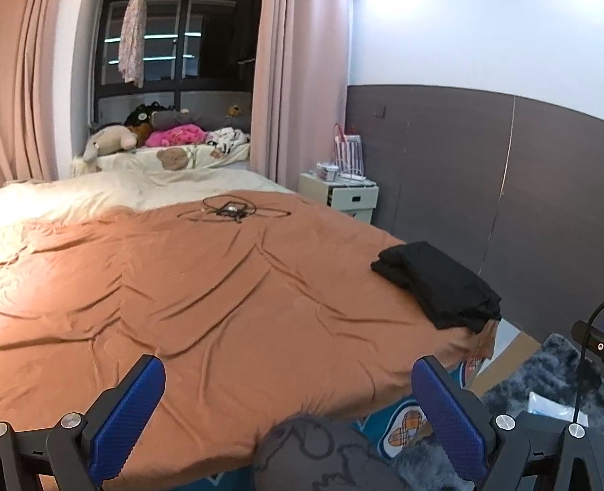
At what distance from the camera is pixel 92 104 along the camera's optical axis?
1.759 m

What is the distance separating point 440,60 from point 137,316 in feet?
5.964

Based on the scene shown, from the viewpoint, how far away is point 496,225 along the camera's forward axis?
4.167 ft

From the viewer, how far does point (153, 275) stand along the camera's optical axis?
63.3 cm

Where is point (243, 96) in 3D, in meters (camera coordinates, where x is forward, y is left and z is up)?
(2.440, 0.505, 1.355)

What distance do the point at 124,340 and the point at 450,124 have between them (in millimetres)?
1675

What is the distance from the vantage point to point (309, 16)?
1.528 metres

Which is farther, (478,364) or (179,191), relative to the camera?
(179,191)

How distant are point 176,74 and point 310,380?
255.9 cm

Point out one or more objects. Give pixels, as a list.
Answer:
- tall curtains (16, 78)

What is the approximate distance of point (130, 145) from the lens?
1475 millimetres

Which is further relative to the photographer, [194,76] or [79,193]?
[194,76]

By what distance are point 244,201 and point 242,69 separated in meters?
1.821

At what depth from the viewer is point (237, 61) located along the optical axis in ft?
6.556

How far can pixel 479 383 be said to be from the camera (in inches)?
35.17

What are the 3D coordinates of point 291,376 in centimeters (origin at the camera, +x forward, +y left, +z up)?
(40.7, 1.3, -18.9)

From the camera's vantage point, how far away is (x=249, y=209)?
1.055m

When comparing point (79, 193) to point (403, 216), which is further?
point (403, 216)
